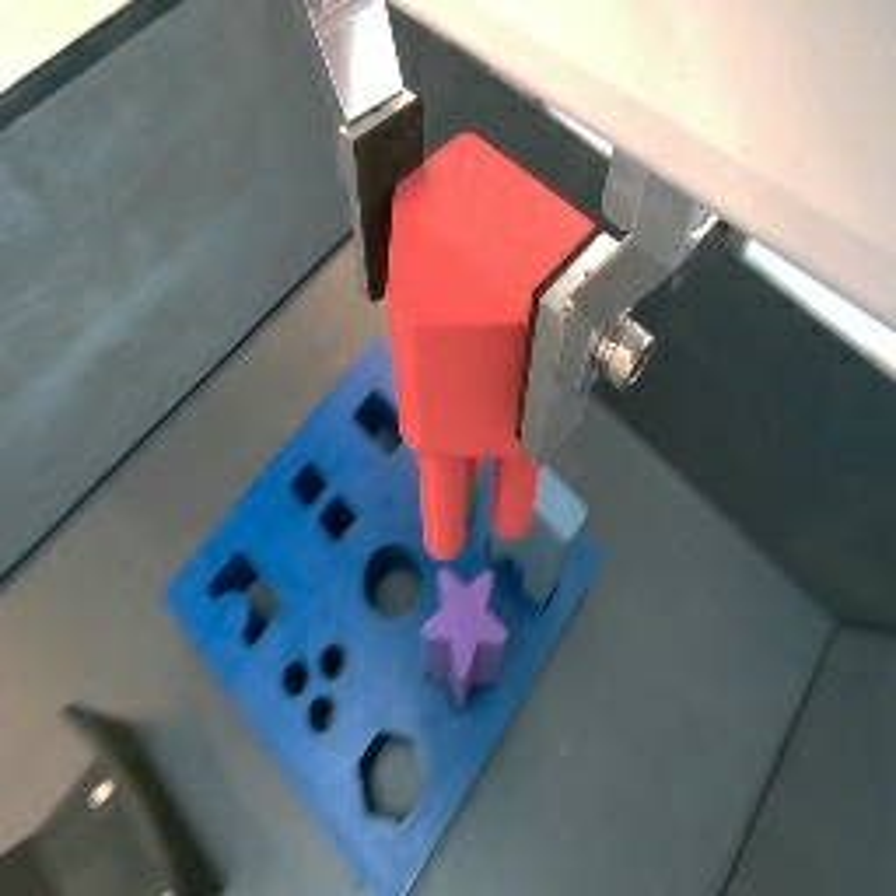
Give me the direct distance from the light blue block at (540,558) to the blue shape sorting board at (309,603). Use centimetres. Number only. 16.6
